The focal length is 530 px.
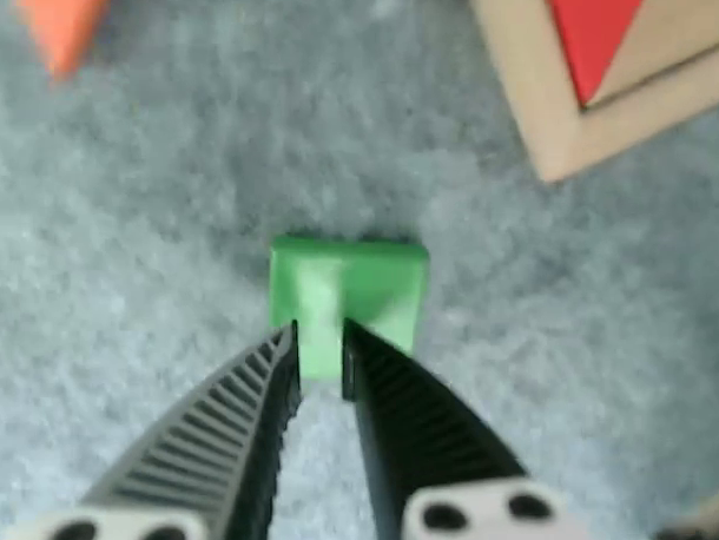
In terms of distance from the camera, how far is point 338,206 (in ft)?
0.393

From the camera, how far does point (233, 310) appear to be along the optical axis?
0.130 m

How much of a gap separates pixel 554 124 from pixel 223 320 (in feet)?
0.286

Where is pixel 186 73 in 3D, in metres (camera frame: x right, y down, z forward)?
(-0.033, -0.038, 0.104)

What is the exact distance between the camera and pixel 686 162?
123mm

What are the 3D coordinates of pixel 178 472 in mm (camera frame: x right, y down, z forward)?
(-29, 32, 84)

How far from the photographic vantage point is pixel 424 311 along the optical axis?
0.136 metres

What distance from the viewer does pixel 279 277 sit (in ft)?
0.395

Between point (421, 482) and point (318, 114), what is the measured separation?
7.3 centimetres

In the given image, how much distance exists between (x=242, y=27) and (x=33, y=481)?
136 mm

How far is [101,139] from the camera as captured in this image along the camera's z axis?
0.108m

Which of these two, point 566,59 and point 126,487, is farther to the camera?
point 566,59

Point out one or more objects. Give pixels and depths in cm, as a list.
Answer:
- green square [350, 282]: 12.2 cm

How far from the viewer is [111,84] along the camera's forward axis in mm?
103

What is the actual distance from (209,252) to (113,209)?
0.022 meters

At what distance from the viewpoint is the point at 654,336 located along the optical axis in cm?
14.6

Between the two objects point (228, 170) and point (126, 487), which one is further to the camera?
point (228, 170)
